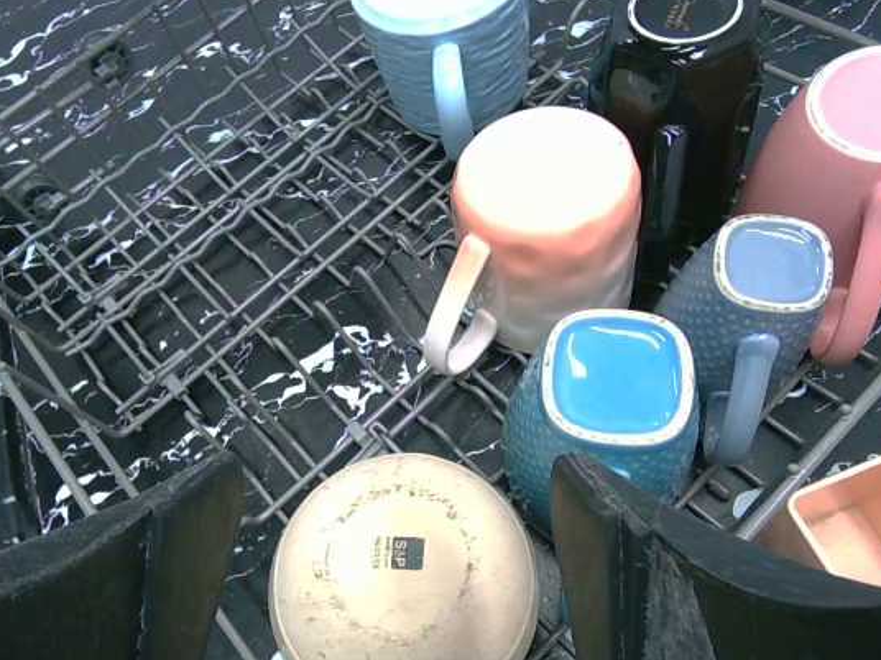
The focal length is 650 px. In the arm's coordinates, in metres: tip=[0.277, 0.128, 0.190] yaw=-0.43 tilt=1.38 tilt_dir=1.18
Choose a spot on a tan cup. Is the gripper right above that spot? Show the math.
Tan cup: at (403, 575)
Where the gripper would land: (445, 545)
Offset right in the image ≈ -0.014 m
Offset up in the image ≈ -0.010 m
Image right, in the arm's axes = (cos(yaw), sin(yaw)) = (cos(-0.43), sin(-0.43)) = (0.909, -0.417)
Image up, in the arm's axes = (-sin(yaw), cos(yaw)) = (0.417, 0.909)
Move = offset right × image right + offset up × image up = -0.014 × (0.909, -0.417) + (-0.010) × (0.417, 0.909) = (-0.017, -0.003) m
Goal = tip + move = (0.277, 0.128) + (-0.017, -0.003) = (0.260, 0.125) m
Distance to move = √((-0.017)² + (-0.003)²) = 0.017 m
Lined up (within 0.02 m)? 0.017 < 0.02, so yes
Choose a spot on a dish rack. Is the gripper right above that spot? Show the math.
Dish rack: at (206, 278)
Where the gripper would land: (445, 545)
Offset right in the image ≈ -0.165 m
Offset up in the image ≈ 0.204 m
Image right, in the arm's axes = (cos(yaw), sin(yaw)) = (cos(-0.43), sin(-0.43)) = (0.909, -0.417)
Image up, in the arm's axes = (-sin(yaw), cos(yaw)) = (0.417, 0.909)
Move = offset right × image right + offset up × image up = -0.165 × (0.909, -0.417) + 0.204 × (0.417, 0.909) = (-0.065, 0.254) m
Goal = tip + move = (0.277, 0.128) + (-0.065, 0.254) = (0.212, 0.382) m
Distance to move = √((-0.065)² + 0.254²) = 0.262 m
Lined up (within 0.02 m)? 0.262 ≥ 0.02, so no
